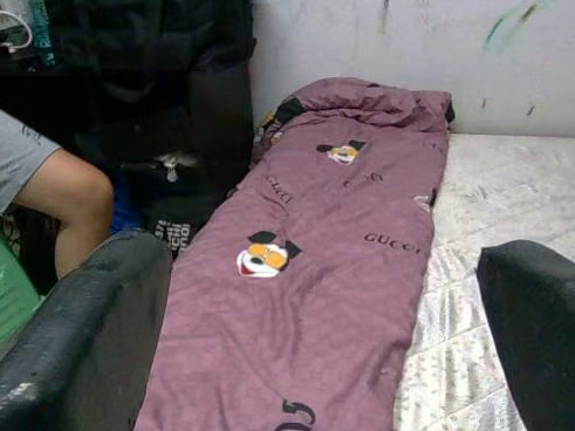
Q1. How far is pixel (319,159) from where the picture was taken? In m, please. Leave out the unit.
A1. 1.133

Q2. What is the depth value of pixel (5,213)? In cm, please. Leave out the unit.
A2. 100.1

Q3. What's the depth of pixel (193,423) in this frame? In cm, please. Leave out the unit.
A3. 49.8

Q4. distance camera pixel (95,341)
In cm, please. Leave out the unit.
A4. 6.4

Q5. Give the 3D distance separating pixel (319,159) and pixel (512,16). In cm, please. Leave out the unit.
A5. 59.9

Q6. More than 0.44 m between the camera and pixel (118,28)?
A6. yes

